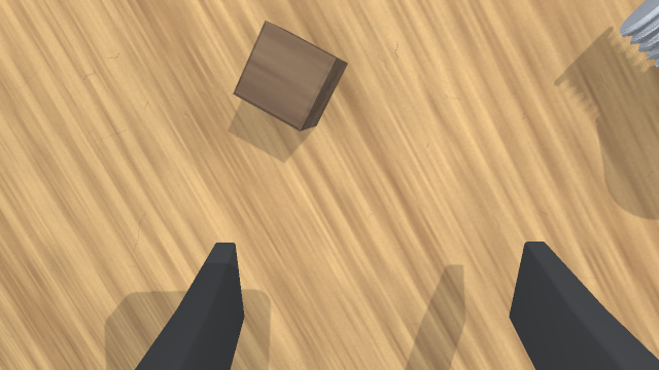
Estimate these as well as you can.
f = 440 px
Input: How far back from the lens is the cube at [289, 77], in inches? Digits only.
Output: 4.7
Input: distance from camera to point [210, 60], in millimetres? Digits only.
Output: 146
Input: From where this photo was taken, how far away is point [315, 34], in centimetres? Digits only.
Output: 13.7
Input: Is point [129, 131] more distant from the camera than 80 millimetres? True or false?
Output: True.
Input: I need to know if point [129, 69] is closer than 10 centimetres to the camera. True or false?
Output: False.
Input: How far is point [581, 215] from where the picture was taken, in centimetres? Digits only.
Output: 13.2
